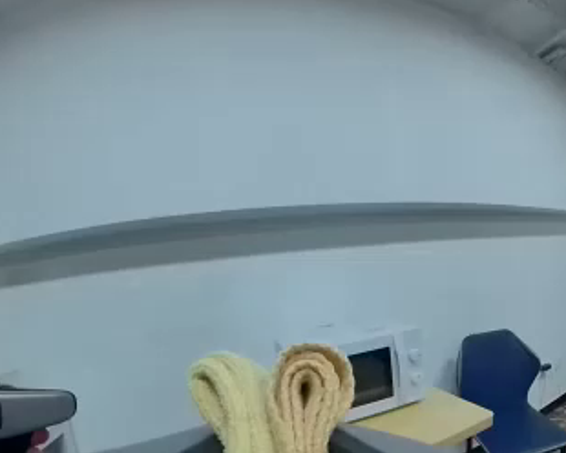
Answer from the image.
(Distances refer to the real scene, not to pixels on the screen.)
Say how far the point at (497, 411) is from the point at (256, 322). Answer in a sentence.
The point at (256, 322) lies at a distance from the point at (497, 411) of about 48.6 inches.

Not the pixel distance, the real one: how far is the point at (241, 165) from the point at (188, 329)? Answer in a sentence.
The point at (241, 165) and the point at (188, 329) sit about 27.5 inches from each other.

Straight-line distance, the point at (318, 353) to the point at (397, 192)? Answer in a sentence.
Going straight from the point at (318, 353) to the point at (397, 192) covers 49.0 inches.

